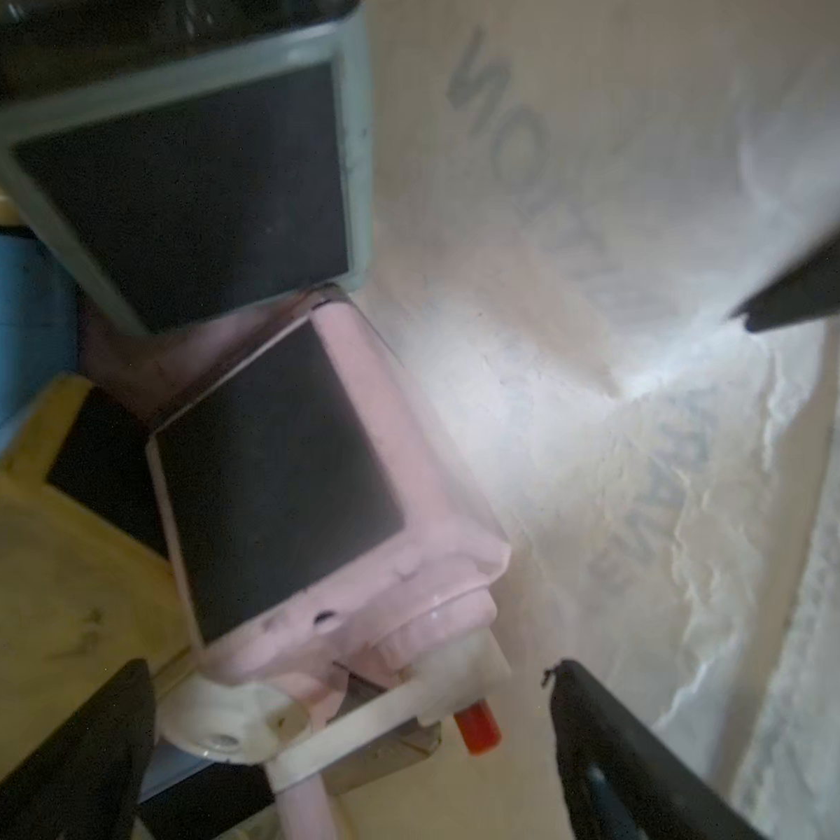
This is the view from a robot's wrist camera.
Spatially speaking, is the gripper on the right-hand side of the mint sharpener near x=176, y=188? Return a boolean.

True

Can you confirm whether the pink sharpener near x=286, y=481 is to the right of the gripper? Return a boolean.

False

After the gripper moves 1 cm in its pointing direction, are the fingertips beyond the point level with the mint sharpener near x=176, y=188? Return a boolean.

False

Down or up in the image: which way moves the gripper toward the mint sharpener near x=176, y=188?

Up

When the pink sharpener near x=286, y=481 is moved to the mint sharpener near x=176, y=188, is the motion up or down in the image?

Up

